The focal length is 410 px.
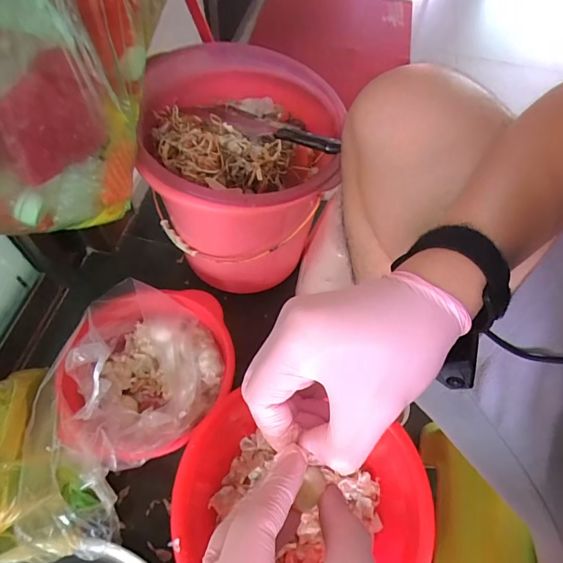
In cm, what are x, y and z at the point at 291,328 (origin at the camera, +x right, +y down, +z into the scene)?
(0.5, 2.4, 20.7)

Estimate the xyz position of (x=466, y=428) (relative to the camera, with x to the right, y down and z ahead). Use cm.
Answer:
(18.2, 14.5, 40.0)

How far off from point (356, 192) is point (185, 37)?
1.963 ft

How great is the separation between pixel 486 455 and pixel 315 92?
593 millimetres

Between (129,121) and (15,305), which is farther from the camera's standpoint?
(15,305)

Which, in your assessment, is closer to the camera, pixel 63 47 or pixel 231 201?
pixel 63 47

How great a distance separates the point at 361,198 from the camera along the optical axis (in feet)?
1.427

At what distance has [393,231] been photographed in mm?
410

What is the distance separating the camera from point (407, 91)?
14.22 inches

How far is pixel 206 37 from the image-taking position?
76.9 centimetres

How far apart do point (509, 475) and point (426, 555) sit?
225 millimetres

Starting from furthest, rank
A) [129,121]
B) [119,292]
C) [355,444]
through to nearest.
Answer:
[119,292]
[129,121]
[355,444]

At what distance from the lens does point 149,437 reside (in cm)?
60.5

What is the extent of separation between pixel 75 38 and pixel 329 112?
43.2cm

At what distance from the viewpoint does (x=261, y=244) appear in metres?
0.679

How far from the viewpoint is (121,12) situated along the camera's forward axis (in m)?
0.374

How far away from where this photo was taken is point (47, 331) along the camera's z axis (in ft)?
2.689

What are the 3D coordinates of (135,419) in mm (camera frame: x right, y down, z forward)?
(-209, 197, 583)

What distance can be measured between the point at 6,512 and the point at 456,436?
1.690 ft

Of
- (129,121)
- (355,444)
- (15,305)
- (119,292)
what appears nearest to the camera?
(355,444)

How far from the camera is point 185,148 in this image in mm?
574

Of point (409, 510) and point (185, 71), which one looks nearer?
point (409, 510)

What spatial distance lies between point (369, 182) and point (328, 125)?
31.7 centimetres
